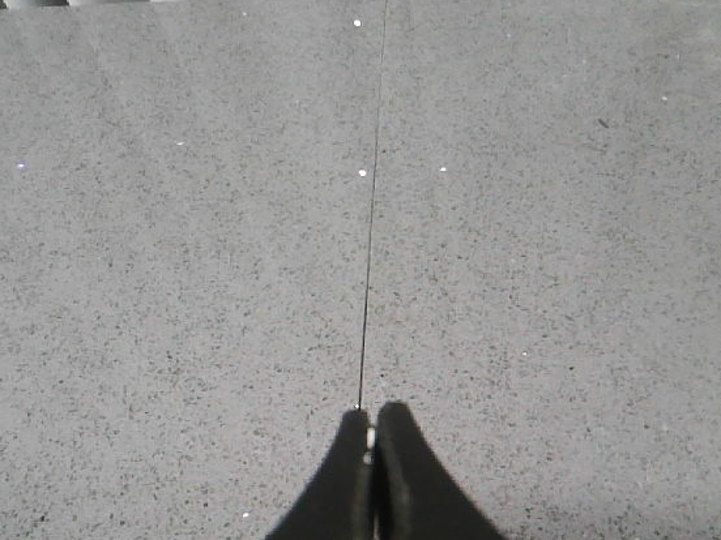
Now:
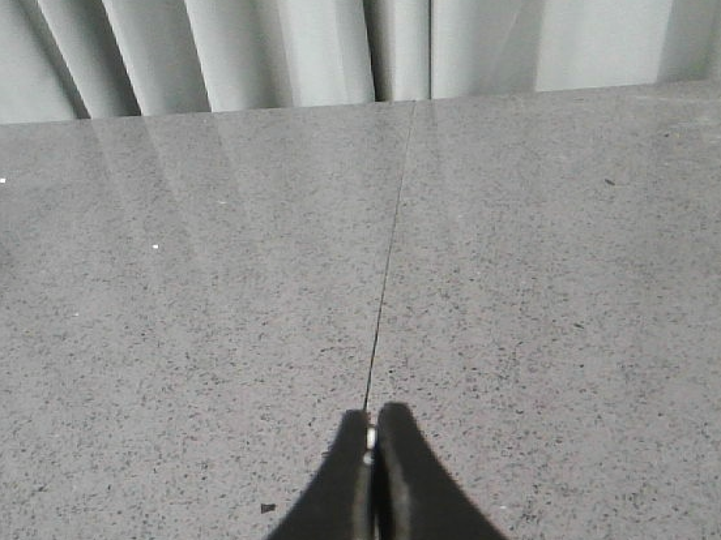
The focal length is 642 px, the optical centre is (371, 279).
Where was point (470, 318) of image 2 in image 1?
[460, 308]
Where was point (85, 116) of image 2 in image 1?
[1, 6]
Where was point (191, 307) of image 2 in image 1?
[164, 291]
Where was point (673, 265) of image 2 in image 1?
[665, 240]
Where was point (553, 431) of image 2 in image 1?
[544, 446]
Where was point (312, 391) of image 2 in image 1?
[304, 401]
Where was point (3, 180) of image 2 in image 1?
out of view
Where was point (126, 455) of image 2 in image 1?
[122, 479]
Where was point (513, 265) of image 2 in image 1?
[503, 238]
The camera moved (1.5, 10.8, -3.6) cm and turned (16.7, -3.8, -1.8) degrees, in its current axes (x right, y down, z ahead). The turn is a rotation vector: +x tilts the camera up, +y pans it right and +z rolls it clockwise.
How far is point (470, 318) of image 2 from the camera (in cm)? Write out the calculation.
Same point in image 1: (460, 308)
Lens distortion: small
Without the rotation = (460, 308) rotated by (-16.7, 3.8, 1.8) degrees = (507, 509)
Shift in y = 509 - 318 = 191 px
Pixels from centre = 509 - 279 = 230 px
Depth = (focal length * move down - pixels from centre * move ahead) / shift = (642 * 10.8 - 230 * (-3.6)) / 191 = (6933.6 - (-828)) / 191 = 7761.6 / 191 = 40.6 cm
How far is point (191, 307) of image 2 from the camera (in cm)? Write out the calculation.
Same point in image 1: (164, 291)
Lens distortion: small
Without the rotation = (164, 291) rotated by (-16.7, 3.8, 1.8) degrees = (198, 476)
Shift in y = 476 - 307 = 169 px
Pixels from centre = 476 - 279 = 197 px
Depth = (focal length * move down - pixels from centre * move ahead) / shift = (642 * 10.8 - 197 * (-3.6)) / 169 = (6933.6 - (-709.2)) / 169 = 7642.8 / 169 = 45.2 cm
